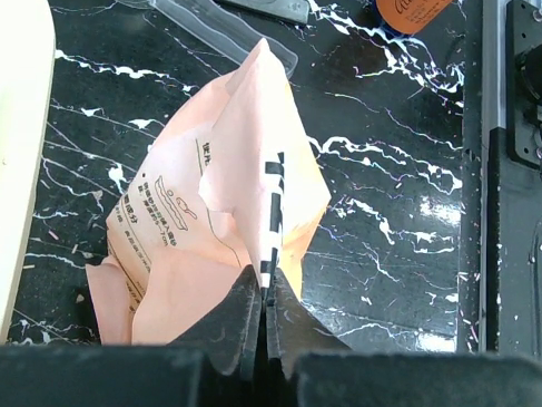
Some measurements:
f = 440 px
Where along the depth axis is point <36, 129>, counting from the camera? ~19 cm
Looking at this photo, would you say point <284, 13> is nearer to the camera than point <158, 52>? no
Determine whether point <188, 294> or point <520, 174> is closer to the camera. point <188, 294>
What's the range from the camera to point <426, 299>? ~35 cm
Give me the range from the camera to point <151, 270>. ~18 cm
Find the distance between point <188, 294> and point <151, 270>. ~3 cm
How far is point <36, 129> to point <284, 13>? ~25 cm
